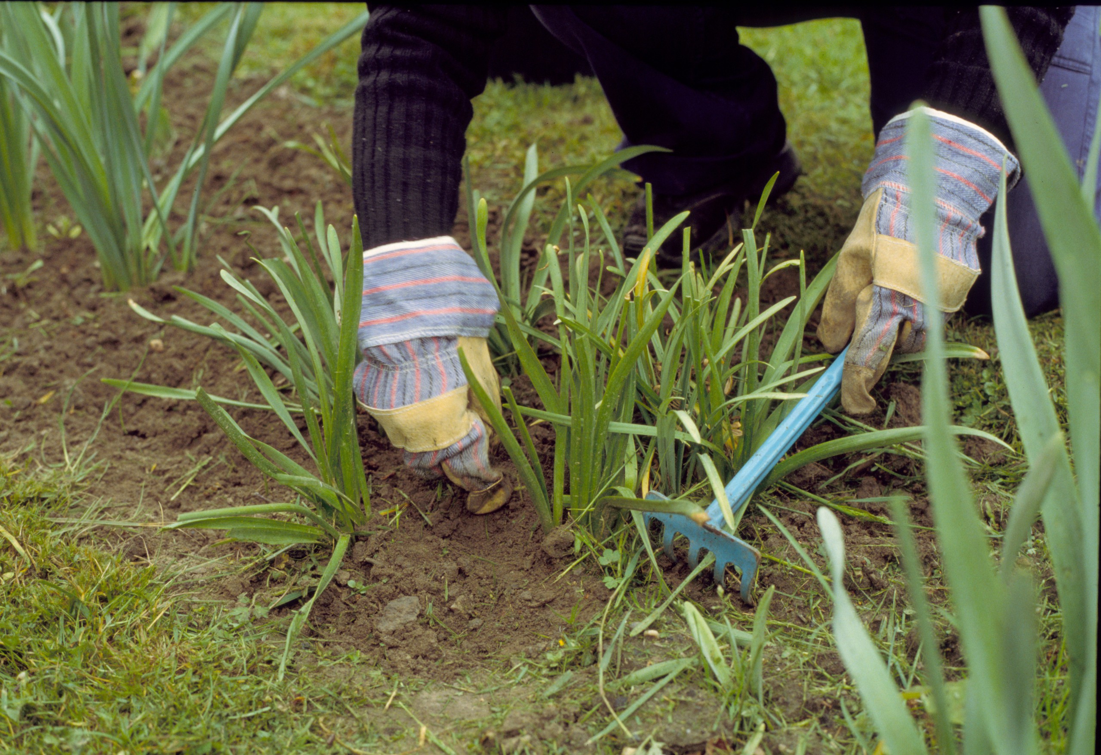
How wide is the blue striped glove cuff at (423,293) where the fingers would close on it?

I'd estimate 103 millimetres.

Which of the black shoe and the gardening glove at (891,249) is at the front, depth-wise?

It's the gardening glove.

